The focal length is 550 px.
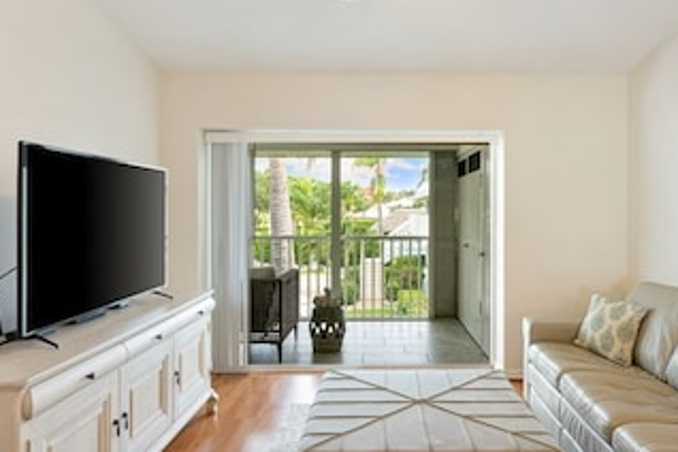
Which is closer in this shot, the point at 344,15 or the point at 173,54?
the point at 344,15

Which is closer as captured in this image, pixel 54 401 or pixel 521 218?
pixel 54 401

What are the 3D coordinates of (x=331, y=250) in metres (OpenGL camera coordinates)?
(-0.04, -0.28, -6.44)

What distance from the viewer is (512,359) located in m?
4.11

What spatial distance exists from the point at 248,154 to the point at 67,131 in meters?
1.63

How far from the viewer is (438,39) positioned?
3523 mm

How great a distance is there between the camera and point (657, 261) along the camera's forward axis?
11.5ft

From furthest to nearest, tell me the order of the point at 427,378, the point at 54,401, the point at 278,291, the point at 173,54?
the point at 278,291, the point at 173,54, the point at 427,378, the point at 54,401

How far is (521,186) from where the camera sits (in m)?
4.02

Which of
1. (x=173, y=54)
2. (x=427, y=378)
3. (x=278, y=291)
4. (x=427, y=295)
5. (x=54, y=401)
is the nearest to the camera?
(x=54, y=401)

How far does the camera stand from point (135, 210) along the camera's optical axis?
9.82 feet

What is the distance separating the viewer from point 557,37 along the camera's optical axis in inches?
135

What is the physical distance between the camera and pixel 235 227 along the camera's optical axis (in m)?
4.38

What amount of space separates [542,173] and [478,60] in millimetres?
985

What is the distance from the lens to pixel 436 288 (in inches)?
260

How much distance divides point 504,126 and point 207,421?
113 inches

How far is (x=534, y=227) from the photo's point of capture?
4.01 meters

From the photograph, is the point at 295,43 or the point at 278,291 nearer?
the point at 295,43

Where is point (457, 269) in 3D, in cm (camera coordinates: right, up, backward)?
(148, -52, -653)

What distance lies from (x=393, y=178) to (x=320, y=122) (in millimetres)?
2581

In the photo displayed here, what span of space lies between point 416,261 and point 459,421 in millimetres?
4513

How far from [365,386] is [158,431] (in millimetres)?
1047

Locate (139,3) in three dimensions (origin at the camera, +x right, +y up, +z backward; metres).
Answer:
(-1.12, 1.29, -3.26)
